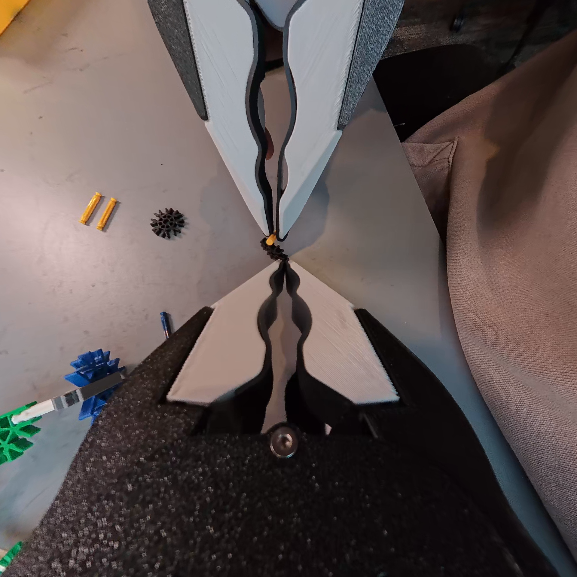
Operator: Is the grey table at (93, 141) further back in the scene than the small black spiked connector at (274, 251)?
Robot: yep
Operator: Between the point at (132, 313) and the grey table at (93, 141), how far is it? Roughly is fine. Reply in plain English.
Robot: Around 148 mm, point to point.
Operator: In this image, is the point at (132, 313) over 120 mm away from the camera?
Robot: yep
